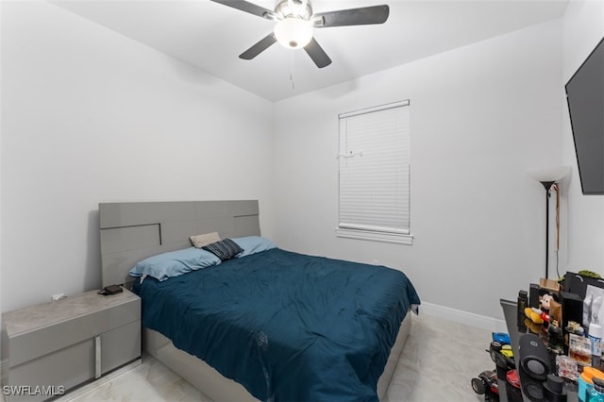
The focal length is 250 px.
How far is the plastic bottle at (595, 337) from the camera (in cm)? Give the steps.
Opposite edges: (593, 323), (600, 356)
Physical span ≈ 13.5 cm
Span in pixels = sqrt((600 - 593)^2 + (356 - 323)^2) = 34 px
Distance = focal length * physical span / span in pixels = 250 * 13.5 / 34 = 99.3 cm
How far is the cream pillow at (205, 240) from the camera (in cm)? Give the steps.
Opposite edges: (190, 242), (220, 237)
Physical span ≈ 35.3 cm
Span in pixels = sqrt((220 - 190)^2 + (242 - 237)^2) = 30 px
Distance = focal length * physical span / span in pixels = 250 * 35.3 / 30 = 294.2 cm
